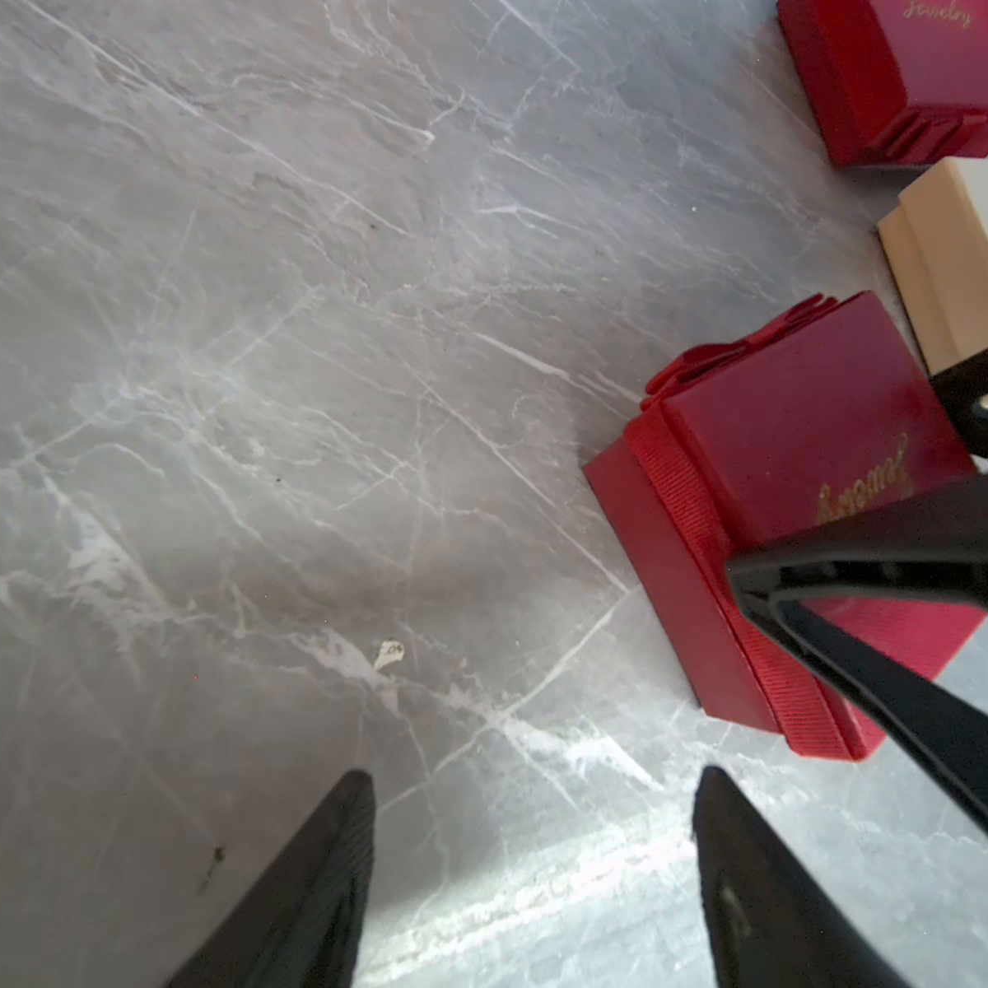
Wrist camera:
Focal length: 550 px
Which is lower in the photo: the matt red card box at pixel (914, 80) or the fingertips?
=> the fingertips
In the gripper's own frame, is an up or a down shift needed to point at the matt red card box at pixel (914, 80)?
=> up
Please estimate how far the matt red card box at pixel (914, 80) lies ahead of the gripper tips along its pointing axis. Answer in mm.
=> 191 mm
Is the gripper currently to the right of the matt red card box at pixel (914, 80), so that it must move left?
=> no
